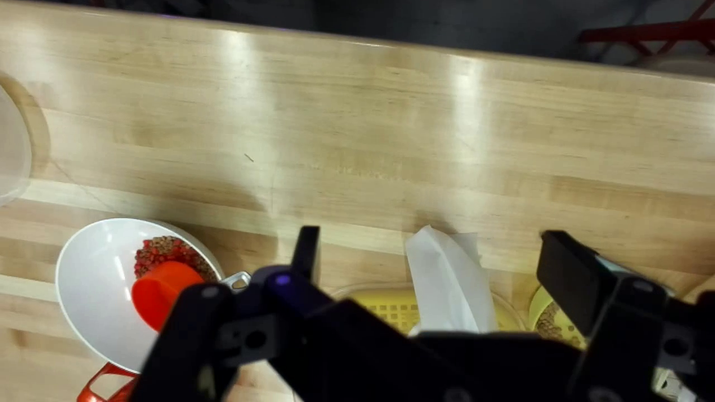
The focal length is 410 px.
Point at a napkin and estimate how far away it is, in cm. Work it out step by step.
Location: (447, 280)
Endpoints: (412, 281), (489, 277)
Size in pixels = sqrt((489 - 412)^2 + (281 - 277)^2) = 77 px
True size ≈ 7.5 cm
Distance = focal length * true size / size in pixels = 410 * 7.5 / 77 = 39.9 cm
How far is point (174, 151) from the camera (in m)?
0.416
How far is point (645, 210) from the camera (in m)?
0.385
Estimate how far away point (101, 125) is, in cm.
41.5
